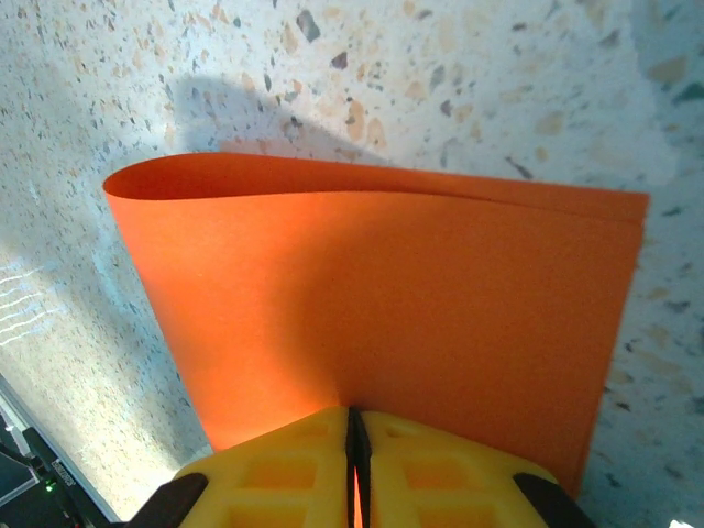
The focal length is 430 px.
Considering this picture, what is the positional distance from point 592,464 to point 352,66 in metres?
0.07

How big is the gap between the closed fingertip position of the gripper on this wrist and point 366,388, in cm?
1.5

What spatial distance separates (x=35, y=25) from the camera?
0.12m

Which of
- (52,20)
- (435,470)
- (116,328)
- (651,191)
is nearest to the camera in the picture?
(651,191)

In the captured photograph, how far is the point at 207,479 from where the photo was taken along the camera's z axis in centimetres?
6.2

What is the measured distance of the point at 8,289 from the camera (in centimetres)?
28.1

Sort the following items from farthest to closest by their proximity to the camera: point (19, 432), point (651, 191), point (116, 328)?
1. point (19, 432)
2. point (116, 328)
3. point (651, 191)

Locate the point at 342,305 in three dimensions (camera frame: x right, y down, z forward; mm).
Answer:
(-2, 6, 76)

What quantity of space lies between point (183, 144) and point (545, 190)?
3.06 inches

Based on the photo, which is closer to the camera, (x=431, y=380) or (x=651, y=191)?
(x=651, y=191)

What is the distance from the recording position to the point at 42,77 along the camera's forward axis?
0.421 ft

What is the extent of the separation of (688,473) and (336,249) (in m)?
0.06

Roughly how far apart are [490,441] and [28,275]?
0.853 feet

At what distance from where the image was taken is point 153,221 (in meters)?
0.09

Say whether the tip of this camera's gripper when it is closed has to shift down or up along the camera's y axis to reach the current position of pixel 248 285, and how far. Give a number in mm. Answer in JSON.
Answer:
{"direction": "up", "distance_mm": 31}

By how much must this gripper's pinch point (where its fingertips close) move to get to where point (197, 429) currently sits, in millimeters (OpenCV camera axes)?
(-59, 25, 64)

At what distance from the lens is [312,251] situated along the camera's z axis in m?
0.07

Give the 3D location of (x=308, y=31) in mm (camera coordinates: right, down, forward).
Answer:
(-7, -36, 64)

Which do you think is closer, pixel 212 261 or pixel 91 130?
pixel 212 261

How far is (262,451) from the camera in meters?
0.07

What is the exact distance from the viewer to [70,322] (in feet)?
0.70

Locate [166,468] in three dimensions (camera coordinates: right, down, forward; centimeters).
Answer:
(-8.8, 9.4, 20.2)

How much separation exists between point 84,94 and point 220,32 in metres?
0.06

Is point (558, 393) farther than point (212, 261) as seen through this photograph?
No

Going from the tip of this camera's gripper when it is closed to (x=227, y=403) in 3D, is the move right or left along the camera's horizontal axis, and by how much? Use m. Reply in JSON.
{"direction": "left", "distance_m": 0.034}

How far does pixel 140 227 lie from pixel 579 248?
0.277 feet

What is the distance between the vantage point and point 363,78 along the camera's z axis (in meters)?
0.06
